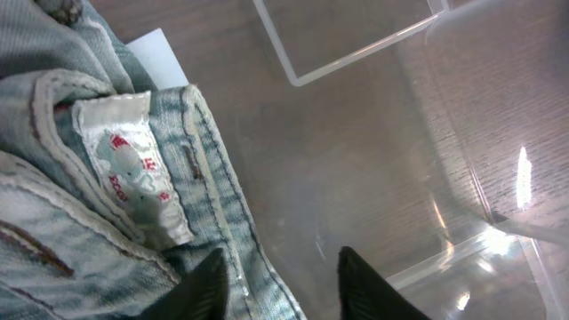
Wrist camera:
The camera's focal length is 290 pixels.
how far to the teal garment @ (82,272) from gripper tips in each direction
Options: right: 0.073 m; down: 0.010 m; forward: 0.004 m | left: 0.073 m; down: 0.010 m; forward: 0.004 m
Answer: left: 0.073 m; down: 0.010 m; forward: 0.004 m
